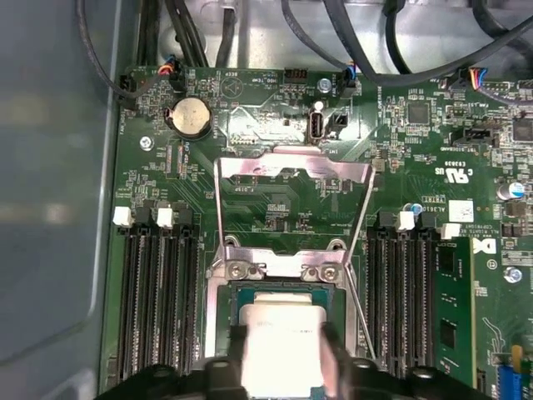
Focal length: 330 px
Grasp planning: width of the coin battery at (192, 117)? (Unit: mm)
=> Around 22mm.
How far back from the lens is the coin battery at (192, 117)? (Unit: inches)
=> Around 6.8in.
